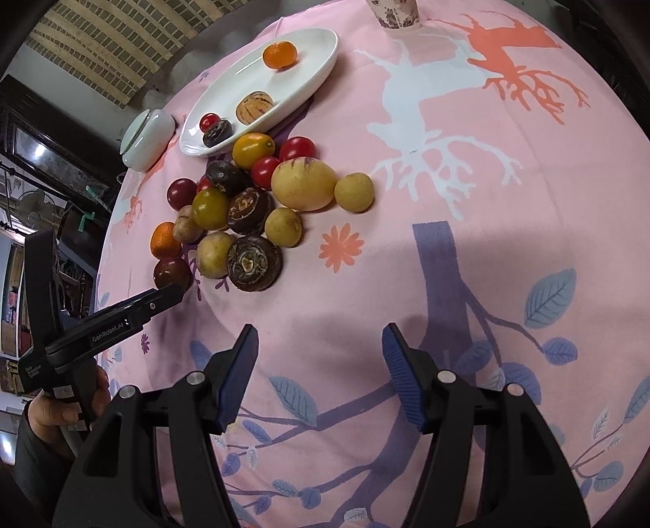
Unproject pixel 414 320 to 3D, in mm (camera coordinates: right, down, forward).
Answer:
(54, 32, 136)

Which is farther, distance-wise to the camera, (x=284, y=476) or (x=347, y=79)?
(x=347, y=79)

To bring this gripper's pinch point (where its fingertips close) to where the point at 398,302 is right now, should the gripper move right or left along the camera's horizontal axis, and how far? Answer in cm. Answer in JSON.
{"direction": "right", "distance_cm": 4.4}

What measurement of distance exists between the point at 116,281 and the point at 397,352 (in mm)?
469

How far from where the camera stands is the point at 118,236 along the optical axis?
378 millimetres

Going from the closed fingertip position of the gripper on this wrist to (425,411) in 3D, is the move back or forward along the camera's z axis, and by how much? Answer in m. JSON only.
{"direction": "back", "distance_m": 0.065}

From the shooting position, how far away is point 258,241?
0.178m

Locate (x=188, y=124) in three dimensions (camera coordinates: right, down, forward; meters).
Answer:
(-0.206, -0.216, 0.299)

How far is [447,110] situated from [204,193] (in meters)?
0.219

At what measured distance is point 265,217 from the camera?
0.635ft

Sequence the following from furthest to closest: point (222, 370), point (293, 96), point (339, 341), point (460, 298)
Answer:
point (293, 96) → point (339, 341) → point (460, 298) → point (222, 370)

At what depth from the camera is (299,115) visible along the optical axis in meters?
0.223

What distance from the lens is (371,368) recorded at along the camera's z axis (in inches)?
5.48

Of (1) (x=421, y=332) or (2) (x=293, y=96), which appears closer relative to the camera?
(1) (x=421, y=332)

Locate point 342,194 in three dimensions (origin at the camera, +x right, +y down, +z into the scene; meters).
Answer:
(0.013, -0.046, 0.157)

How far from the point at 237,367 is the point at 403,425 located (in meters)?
0.103

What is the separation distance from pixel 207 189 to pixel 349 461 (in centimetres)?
24.7

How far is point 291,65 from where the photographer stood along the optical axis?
26.2 cm

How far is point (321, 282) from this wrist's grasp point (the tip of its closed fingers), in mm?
46

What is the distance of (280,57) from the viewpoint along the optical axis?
236 mm

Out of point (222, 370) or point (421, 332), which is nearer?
point (222, 370)

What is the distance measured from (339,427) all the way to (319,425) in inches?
0.56

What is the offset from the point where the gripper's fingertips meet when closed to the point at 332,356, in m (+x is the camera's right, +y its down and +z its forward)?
(0.005, 0.021, 0.022)

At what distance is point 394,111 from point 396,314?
0.162 meters

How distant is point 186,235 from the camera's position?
0.721 feet

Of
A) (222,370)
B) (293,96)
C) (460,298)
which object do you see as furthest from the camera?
(293,96)

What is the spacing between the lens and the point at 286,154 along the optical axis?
7.29 inches
